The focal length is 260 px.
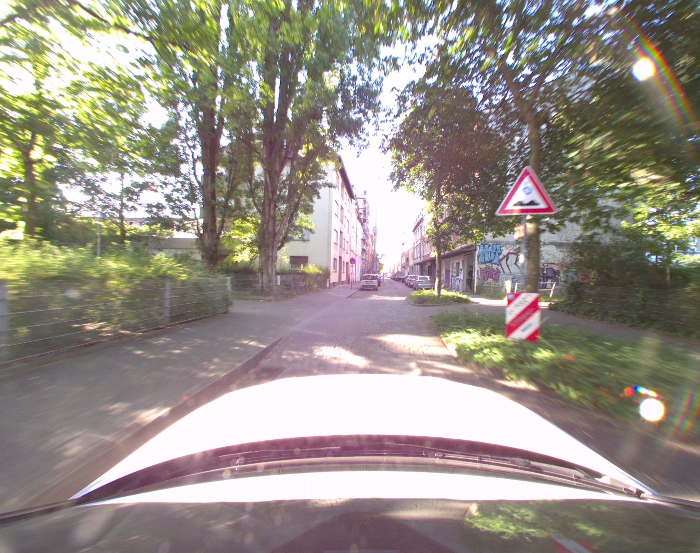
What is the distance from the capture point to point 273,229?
13541 millimetres

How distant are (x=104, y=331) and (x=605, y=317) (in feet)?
43.8

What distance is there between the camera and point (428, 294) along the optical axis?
1432 cm

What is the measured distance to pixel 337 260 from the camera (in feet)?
89.1

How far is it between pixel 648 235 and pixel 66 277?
2674 centimetres

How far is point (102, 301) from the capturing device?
4.50 meters

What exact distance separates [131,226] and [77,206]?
2.76m

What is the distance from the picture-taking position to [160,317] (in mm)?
5663

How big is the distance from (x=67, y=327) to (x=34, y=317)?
0.62m

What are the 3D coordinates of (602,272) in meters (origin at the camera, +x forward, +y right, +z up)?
(9.87, 9.34, 0.08)

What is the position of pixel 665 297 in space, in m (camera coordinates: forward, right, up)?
(7.27, 8.63, -0.63)

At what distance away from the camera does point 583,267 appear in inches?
414

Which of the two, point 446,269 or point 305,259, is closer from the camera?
point 305,259

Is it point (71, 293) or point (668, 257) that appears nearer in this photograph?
point (71, 293)

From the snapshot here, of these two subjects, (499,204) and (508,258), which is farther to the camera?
(508,258)

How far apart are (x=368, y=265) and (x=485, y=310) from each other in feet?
173

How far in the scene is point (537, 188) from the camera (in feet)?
13.4

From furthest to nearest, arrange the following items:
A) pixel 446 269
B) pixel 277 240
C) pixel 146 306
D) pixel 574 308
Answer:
pixel 446 269, pixel 277 240, pixel 574 308, pixel 146 306

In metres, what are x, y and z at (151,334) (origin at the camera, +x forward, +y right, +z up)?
(5.28, -4.11, -1.18)

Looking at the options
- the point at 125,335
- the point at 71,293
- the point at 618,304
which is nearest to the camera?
the point at 71,293

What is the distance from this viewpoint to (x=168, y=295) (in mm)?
5815

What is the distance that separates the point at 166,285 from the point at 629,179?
8324 millimetres

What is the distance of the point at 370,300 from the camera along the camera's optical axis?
1388 centimetres
